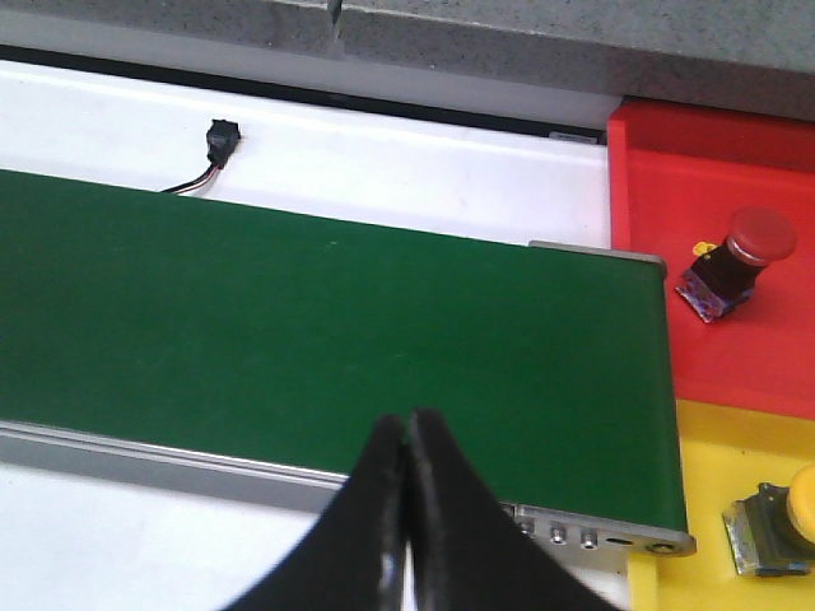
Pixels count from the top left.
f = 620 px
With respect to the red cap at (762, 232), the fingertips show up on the left side of the frame.
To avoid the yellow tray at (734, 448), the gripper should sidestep left.
